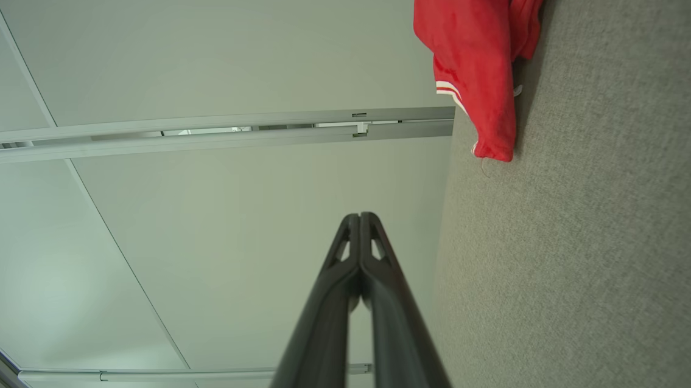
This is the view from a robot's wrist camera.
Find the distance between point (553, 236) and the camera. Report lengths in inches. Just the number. 6
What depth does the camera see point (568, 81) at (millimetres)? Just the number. 147
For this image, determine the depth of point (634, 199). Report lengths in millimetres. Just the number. 118
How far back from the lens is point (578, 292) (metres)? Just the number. 0.15
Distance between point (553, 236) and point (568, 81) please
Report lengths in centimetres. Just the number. 8
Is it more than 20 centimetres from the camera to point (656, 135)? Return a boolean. false
